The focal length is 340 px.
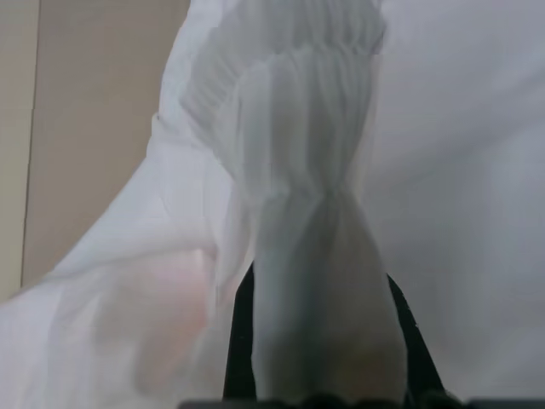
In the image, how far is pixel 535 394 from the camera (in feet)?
0.338

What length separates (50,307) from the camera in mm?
152

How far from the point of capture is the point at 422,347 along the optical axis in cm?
7.0

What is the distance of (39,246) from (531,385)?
0.802ft

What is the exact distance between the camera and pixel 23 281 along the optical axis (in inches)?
7.98

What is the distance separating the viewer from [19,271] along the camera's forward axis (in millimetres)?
206

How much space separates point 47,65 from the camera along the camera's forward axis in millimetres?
256

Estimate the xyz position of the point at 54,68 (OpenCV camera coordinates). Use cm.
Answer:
(-16.1, -10.2, 25.0)

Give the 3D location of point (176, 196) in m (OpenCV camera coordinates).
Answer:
(-0.042, -0.004, 0.152)

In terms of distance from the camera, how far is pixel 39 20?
0.277 m

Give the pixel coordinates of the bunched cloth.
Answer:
[315,256]

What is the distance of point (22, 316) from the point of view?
0.159 metres
